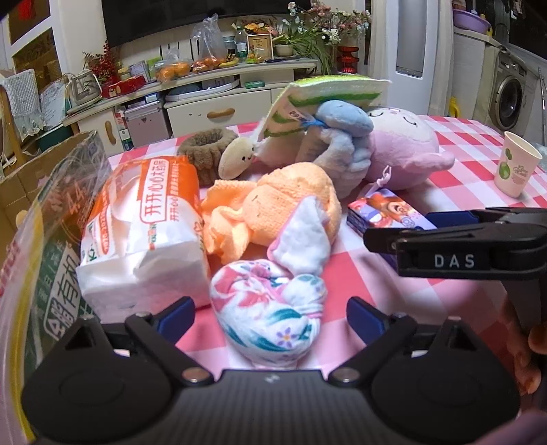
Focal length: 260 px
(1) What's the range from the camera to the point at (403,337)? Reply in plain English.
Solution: 73 mm from the camera.
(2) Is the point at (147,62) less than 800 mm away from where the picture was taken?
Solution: no
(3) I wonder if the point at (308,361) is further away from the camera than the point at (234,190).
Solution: no
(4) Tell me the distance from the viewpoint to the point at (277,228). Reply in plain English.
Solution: It's 164 mm away.
